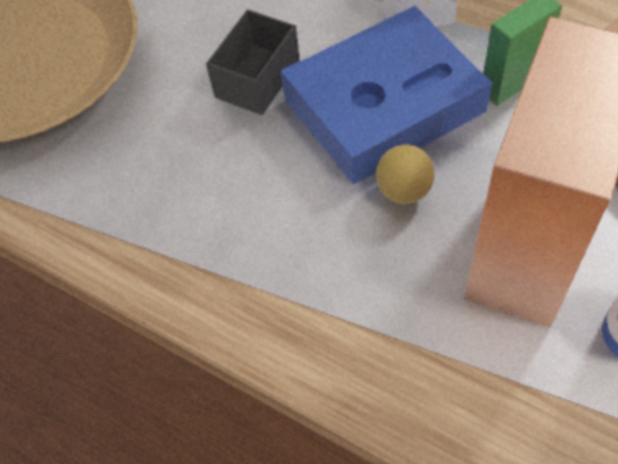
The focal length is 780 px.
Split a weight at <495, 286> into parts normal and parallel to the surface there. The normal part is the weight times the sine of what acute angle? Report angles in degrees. Approximately 0°.
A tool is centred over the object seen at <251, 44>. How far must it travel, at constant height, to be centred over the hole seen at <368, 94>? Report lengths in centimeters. Approximately 10 centimetres.
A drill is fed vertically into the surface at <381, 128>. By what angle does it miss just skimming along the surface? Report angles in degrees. Approximately 89°.
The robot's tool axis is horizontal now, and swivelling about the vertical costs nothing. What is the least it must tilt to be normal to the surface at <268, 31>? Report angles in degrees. Approximately 0°.
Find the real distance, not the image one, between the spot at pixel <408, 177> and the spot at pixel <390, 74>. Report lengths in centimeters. Approximately 10 centimetres.
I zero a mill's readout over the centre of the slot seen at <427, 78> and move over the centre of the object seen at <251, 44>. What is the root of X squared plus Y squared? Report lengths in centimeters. Approximately 14 centimetres.
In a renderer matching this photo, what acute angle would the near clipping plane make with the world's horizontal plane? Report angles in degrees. Approximately 32°.
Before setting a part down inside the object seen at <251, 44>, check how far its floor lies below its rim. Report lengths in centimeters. Approximately 4 centimetres.
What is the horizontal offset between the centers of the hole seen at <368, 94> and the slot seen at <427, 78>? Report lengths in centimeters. Approximately 5 centimetres.
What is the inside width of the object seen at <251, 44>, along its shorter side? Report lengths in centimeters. Approximately 4 centimetres.
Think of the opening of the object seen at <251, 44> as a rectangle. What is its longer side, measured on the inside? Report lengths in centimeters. Approximately 6 centimetres.
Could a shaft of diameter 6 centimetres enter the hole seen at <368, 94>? No.
